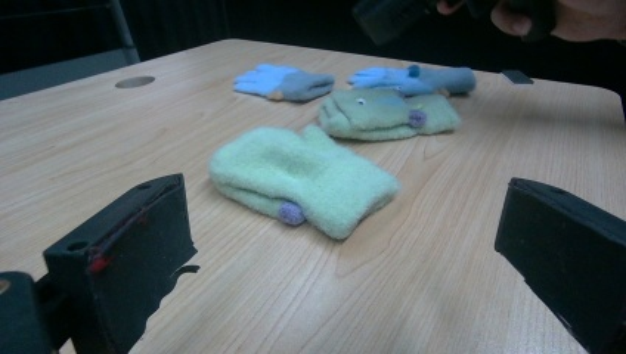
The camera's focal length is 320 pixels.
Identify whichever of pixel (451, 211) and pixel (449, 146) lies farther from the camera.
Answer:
Pixel (449, 146)
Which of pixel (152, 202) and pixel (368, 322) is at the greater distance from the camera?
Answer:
Pixel (368, 322)
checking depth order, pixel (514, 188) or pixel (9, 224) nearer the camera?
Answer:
Pixel (514, 188)
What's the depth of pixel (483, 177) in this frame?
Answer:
22.2 cm
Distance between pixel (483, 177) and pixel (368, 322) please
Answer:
14.1 cm
